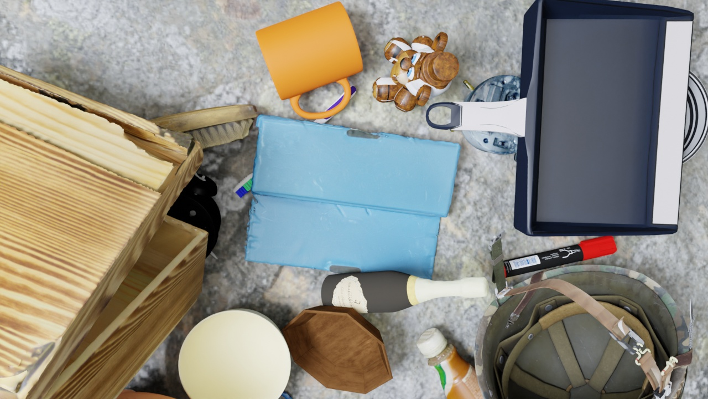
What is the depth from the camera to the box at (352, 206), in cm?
58.6
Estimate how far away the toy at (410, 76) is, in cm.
54.9
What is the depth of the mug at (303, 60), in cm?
55.9
